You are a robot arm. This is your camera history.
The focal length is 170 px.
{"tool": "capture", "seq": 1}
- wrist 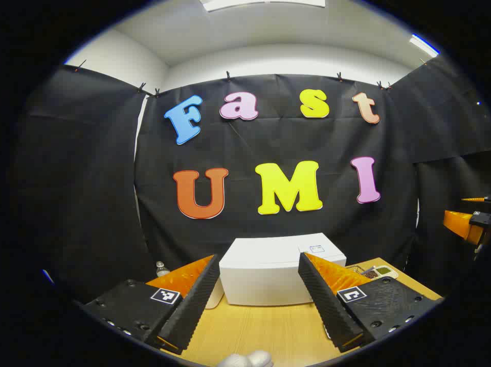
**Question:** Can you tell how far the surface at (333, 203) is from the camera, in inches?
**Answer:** Approximately 29.6 in

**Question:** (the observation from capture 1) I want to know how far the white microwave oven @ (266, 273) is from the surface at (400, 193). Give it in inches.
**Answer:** Approximately 35.9 in

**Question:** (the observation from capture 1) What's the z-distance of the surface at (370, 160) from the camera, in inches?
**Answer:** Approximately 28.3 in

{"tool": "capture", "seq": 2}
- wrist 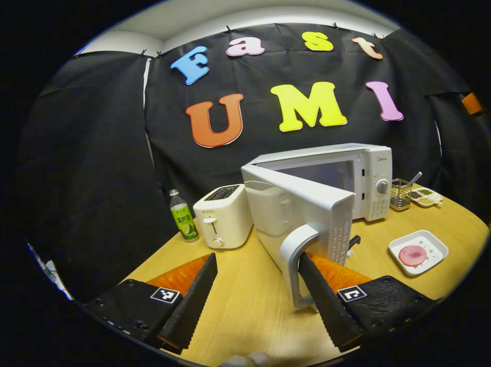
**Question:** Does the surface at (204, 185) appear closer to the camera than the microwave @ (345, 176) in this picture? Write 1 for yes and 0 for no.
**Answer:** 0

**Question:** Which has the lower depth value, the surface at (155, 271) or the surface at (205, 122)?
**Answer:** The surface at (155, 271)

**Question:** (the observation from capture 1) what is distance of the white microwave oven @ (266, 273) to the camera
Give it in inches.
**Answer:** Approximately 15.6 in

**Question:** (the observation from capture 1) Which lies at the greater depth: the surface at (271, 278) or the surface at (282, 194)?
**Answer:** The surface at (282, 194)

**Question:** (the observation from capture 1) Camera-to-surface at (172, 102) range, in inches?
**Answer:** Approximately 33.7 in

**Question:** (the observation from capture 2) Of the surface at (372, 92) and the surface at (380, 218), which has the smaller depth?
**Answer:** The surface at (380, 218)

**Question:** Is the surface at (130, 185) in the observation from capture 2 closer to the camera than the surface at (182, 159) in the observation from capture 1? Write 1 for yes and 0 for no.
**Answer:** 1

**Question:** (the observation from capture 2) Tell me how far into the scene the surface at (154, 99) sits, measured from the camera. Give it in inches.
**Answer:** Approximately 27.6 in

